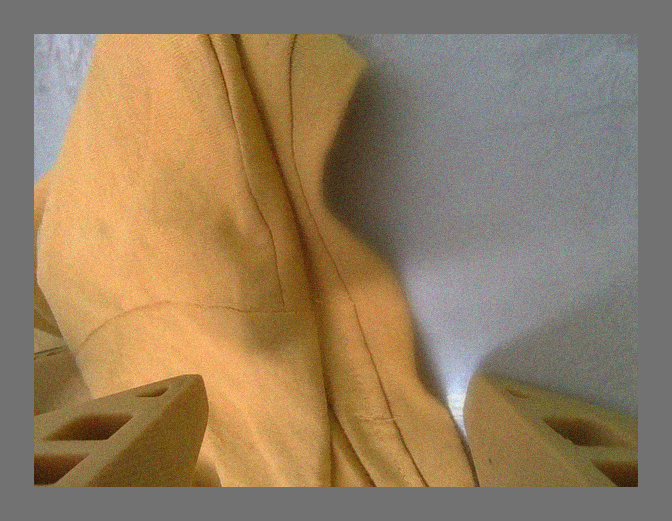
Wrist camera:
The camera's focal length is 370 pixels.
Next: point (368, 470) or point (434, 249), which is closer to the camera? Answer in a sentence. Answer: The closer one is point (434, 249).
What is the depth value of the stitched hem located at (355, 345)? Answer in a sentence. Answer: That's 10.4 centimeters.
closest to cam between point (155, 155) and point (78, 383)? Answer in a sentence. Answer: Point (155, 155) is nearer the lens.
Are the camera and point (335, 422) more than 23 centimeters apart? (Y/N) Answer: N
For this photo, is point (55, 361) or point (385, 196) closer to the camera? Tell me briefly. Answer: Point (385, 196), it seems.
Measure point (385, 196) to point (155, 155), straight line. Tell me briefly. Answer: About 6.4 centimeters.
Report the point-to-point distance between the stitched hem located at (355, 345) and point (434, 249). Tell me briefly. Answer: 3.6 centimeters
